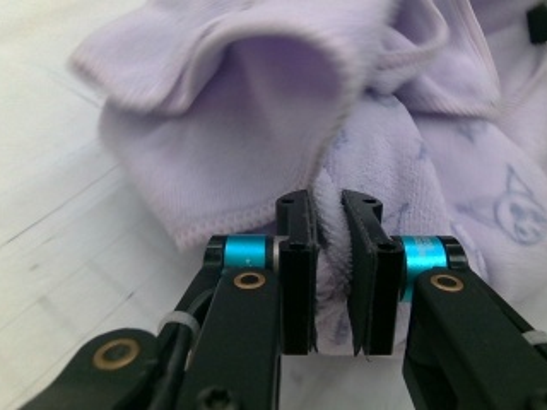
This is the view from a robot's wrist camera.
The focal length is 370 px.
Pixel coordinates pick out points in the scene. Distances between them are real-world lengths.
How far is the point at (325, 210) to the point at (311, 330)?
3.4 cm
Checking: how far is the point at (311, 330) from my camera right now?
8.1 cm
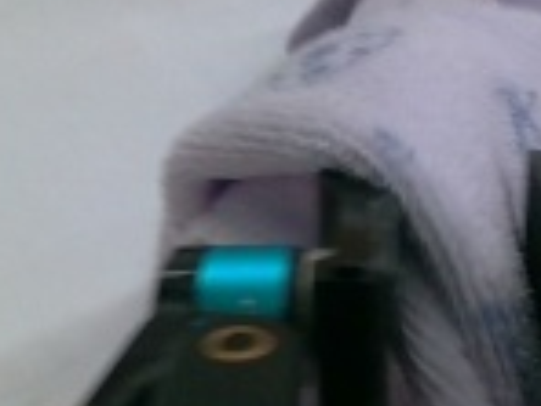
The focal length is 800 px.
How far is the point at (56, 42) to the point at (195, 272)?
21.7 cm
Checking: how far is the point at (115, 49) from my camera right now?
28.3 cm
